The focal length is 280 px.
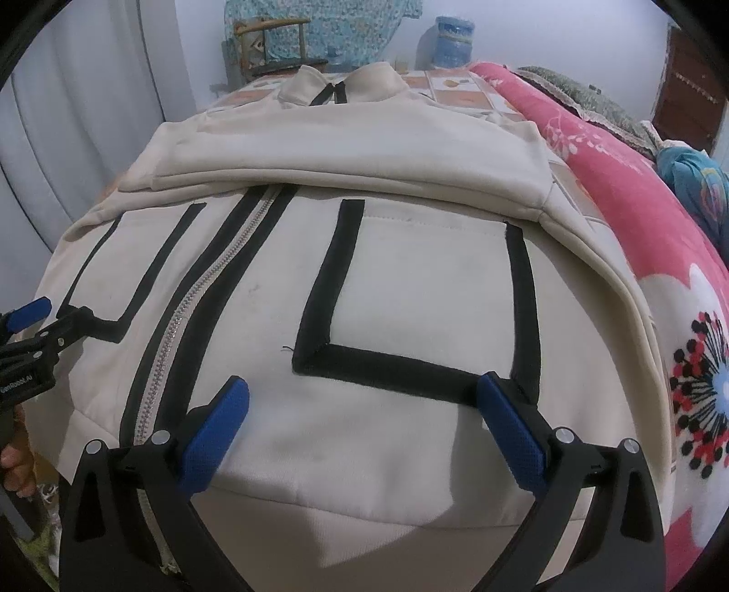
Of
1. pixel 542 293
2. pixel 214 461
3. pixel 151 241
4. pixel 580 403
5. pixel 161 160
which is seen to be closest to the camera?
pixel 214 461

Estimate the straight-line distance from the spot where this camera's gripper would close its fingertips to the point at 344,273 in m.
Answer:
0.05

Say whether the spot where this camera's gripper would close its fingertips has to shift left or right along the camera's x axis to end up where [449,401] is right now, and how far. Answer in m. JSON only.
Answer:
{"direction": "right", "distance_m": 0.035}

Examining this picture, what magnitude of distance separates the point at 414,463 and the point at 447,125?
268 millimetres

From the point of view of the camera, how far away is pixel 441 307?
0.13m

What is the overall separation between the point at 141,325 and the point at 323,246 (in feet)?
0.38

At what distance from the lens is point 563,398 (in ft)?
0.33

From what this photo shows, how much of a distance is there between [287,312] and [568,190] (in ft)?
0.82

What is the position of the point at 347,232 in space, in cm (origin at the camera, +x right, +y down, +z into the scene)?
(-0.7, -4.0, 15.9)

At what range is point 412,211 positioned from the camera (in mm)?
170

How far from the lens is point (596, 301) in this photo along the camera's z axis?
0.12 meters

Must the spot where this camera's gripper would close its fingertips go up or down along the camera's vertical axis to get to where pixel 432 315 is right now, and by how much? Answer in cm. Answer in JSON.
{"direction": "up", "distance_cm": 3.0}

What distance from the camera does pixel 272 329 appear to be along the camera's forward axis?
0.393ft

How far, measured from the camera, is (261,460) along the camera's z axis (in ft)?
0.29

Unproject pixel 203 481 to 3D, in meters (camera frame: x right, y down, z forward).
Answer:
(-0.046, 0.053, 0.060)

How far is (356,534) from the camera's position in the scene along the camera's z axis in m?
0.08

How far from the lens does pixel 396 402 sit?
0.10 meters

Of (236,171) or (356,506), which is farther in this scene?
(236,171)

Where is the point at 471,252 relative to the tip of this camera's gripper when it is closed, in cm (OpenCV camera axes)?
(6.2, -6.5, 2.2)

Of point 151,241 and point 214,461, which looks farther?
point 151,241

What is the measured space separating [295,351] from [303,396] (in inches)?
0.77

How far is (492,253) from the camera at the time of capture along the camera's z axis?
15.1 centimetres

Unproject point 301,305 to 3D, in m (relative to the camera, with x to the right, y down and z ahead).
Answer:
(-0.027, 0.002, 0.128)

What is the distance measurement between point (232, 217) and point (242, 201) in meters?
0.02

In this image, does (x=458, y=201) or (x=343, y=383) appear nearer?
(x=343, y=383)

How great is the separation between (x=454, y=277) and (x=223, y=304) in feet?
0.39

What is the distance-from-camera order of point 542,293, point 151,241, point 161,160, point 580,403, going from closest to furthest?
point 580,403
point 542,293
point 151,241
point 161,160
